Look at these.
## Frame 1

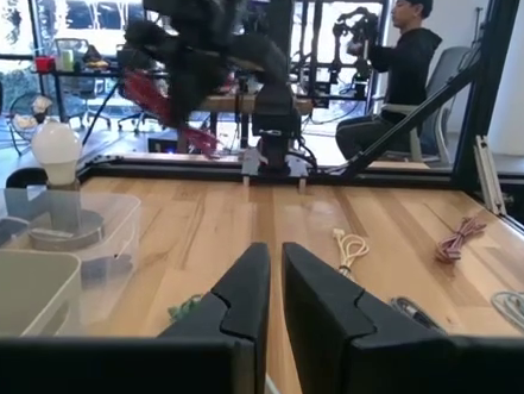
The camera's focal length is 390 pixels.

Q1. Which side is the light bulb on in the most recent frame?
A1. left

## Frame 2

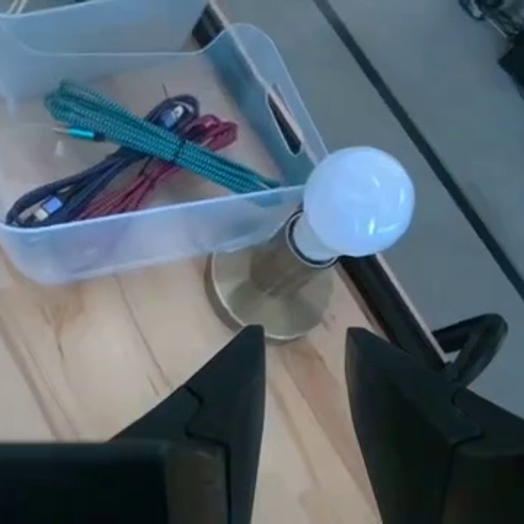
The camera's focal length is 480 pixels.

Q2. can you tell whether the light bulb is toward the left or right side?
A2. right

